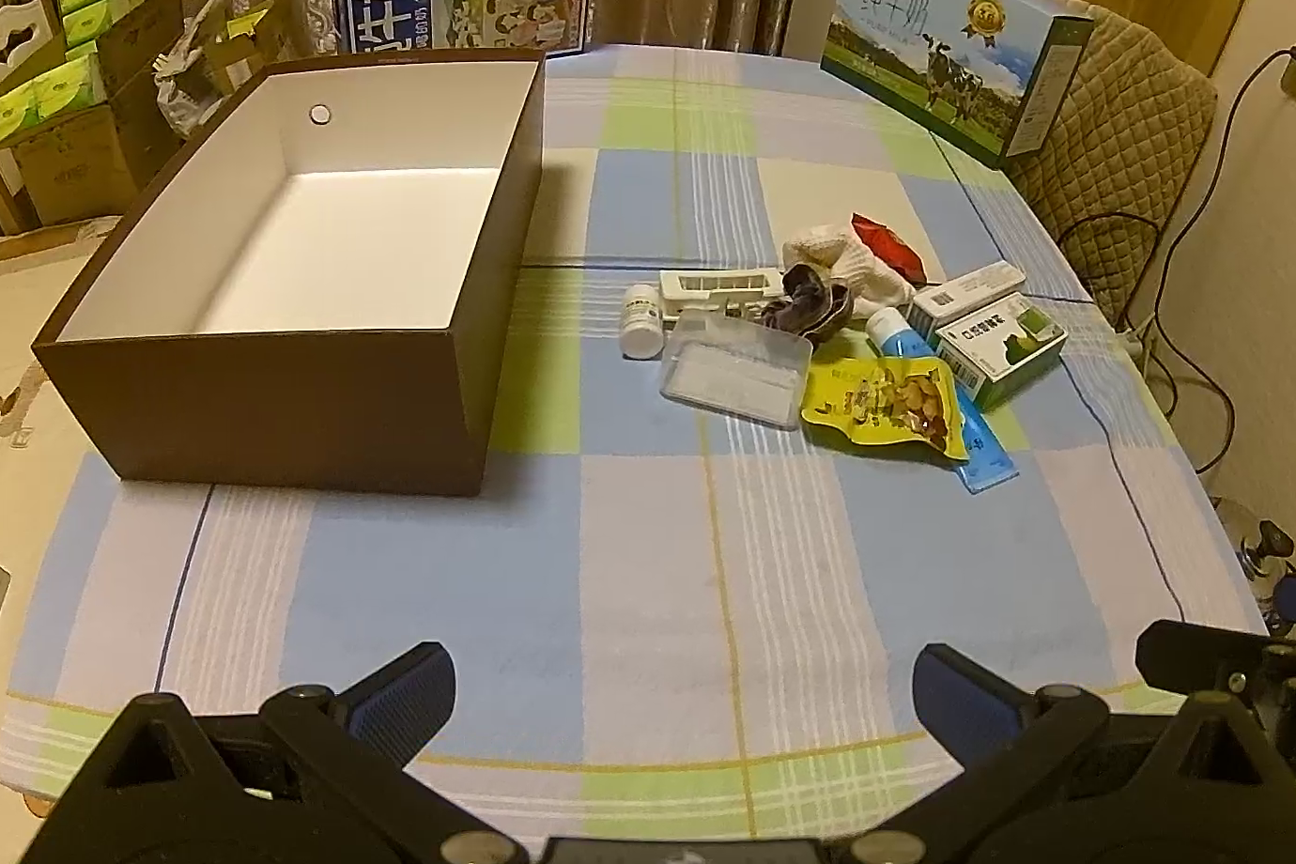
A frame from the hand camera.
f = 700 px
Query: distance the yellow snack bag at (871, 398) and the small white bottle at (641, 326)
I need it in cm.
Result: About 14.5cm
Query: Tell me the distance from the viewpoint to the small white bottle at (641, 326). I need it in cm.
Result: About 41.4cm
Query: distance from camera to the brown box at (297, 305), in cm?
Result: About 42.2cm
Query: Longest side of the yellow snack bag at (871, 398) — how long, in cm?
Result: About 9.9cm
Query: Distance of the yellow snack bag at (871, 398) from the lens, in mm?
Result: About 411mm
